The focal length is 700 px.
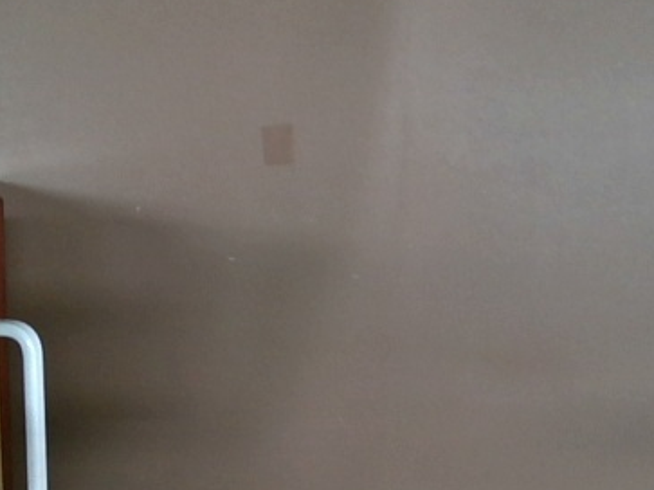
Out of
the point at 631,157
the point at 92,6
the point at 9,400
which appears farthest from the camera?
the point at 631,157

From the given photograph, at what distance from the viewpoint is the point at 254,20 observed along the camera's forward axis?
1.762 feet

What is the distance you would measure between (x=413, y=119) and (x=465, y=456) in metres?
0.273

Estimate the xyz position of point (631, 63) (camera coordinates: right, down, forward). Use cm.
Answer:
(22.6, -13.4, 55.8)

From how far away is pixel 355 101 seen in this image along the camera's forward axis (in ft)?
1.792

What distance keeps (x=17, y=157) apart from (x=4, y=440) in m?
0.232

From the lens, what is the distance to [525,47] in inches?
21.72

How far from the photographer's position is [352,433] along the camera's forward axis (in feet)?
1.852

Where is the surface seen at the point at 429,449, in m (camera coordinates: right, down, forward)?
(0.083, 0.168, 0.569)

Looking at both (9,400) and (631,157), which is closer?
(9,400)

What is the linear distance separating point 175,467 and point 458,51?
397 mm

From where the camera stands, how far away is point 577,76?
55.6cm

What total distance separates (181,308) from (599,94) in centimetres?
36.0

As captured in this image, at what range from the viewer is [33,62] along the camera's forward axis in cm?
52.8

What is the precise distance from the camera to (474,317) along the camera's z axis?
0.564m

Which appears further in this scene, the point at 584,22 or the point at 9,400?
the point at 584,22

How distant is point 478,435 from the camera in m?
0.571

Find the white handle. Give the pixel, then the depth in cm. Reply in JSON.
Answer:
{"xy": [36, 456], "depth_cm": 39.3}
